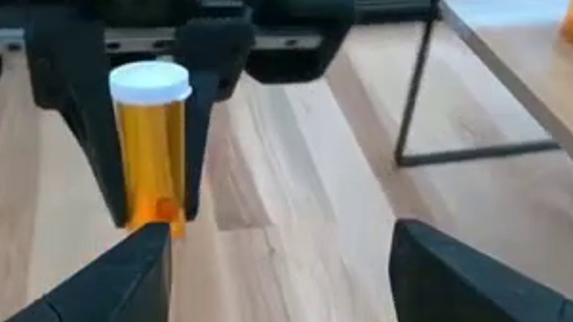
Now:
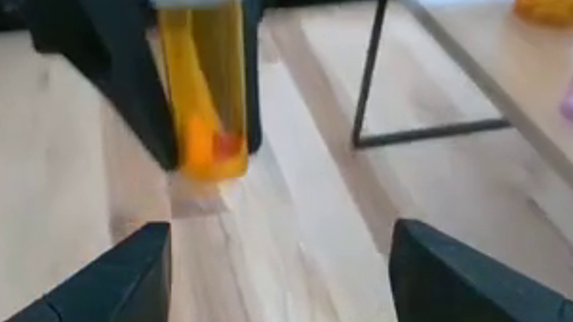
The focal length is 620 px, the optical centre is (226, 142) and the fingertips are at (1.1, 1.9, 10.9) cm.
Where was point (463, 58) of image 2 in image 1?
[511, 80]
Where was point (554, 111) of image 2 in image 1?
out of view
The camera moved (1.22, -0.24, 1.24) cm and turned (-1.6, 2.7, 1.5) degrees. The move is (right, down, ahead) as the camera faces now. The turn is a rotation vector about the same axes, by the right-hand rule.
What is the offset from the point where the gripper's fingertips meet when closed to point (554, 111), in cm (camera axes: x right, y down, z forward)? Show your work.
In image 1: out of view, so can't triangulate
Estimated depth: about 29.0 cm
Right of the camera: about 15.5 cm
Down from the camera: about -1.5 cm
Offset = (right, down, depth) - fingertips = (15.5, -1.5, 29.0) - (1.1, 1.9, 10.9) = (14.4, -3.4, 18.1) cm
Between the fingers? no
